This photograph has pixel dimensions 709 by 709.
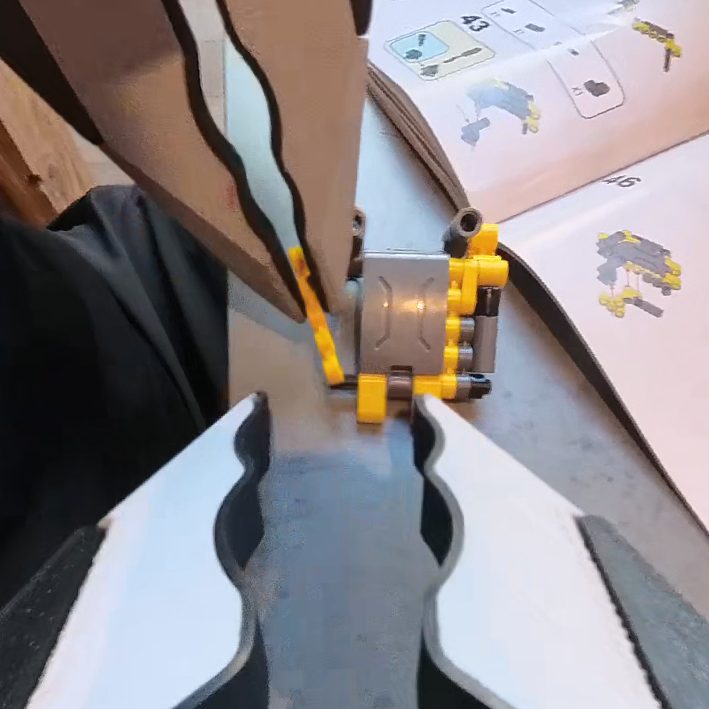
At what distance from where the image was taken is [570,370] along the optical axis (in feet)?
0.61

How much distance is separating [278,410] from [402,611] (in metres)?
0.07

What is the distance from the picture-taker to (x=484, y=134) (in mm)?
214

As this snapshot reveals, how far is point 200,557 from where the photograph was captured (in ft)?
0.27

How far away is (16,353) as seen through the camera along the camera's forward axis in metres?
0.16

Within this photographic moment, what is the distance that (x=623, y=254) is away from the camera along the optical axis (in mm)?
191

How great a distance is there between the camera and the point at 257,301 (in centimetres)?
19.6

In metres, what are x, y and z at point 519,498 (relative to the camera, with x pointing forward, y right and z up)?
(0.098, 0.029, -0.026)

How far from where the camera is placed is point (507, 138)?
21.4 centimetres

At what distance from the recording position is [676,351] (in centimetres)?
17.8

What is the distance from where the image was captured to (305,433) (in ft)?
0.57

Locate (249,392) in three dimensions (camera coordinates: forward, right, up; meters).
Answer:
(0.179, -0.032, -0.013)

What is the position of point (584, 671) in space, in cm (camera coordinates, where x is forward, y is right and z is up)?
(6.5, 2.8, -3.9)

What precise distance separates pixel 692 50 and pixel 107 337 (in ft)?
0.74
